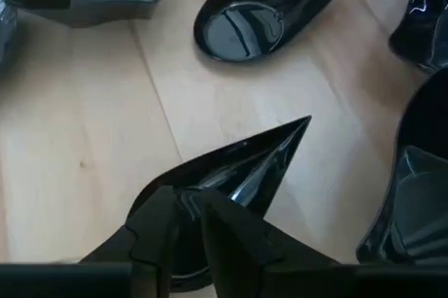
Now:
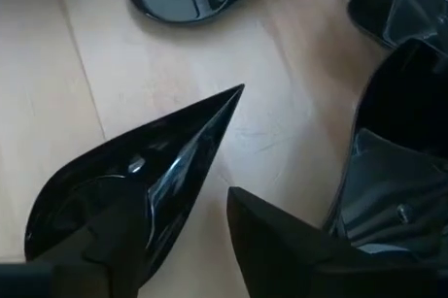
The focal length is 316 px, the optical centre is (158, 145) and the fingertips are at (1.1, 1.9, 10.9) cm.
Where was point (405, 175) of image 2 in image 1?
out of view
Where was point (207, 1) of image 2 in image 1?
[256, 42]
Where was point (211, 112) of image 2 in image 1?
[280, 138]
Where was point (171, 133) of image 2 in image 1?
[244, 155]
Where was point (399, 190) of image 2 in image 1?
out of view
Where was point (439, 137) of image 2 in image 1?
out of view
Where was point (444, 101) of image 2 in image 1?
out of view
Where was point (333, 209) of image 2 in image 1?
[383, 215]
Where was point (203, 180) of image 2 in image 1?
[274, 194]
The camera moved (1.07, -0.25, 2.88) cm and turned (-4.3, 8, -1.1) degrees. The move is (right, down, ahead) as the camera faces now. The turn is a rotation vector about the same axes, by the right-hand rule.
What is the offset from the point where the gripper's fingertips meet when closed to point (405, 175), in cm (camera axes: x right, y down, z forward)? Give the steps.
In image 1: out of view, so can't triangulate
Estimated depth ~ 10.0 cm
Right of the camera = (x - centre x) * depth / focal length = (405 - 158) * 10.0 / 316 = 7.8 cm
Down from the camera = (y - centre y) * depth / focal length = (175 - 145) * 10.0 / 316 = 0.9 cm
Offset = (right, down, depth) - fingertips = (7.8, 0.9, 10.0) - (1.1, 1.9, 10.9) = (6.7, -1.0, -0.9) cm
Between the fingers? no
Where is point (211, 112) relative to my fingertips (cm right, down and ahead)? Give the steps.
In image 1: (280, 138)
Lens distortion: too large to triangulate
Estimated depth ~ 11.2 cm
Right of the camera = (x - centre x) * depth / focal length = (211 - 158) * 11.2 / 316 = 1.9 cm
Down from the camera = (y - centre y) * depth / focal length = (112 - 145) * 11.2 / 316 = -1.2 cm
Offset = (right, down, depth) - fingertips = (1.9, -1.2, 11.2) - (1.1, 1.9, 10.9) = (0.8, -3.1, 0.3) cm
Between the fingers? no
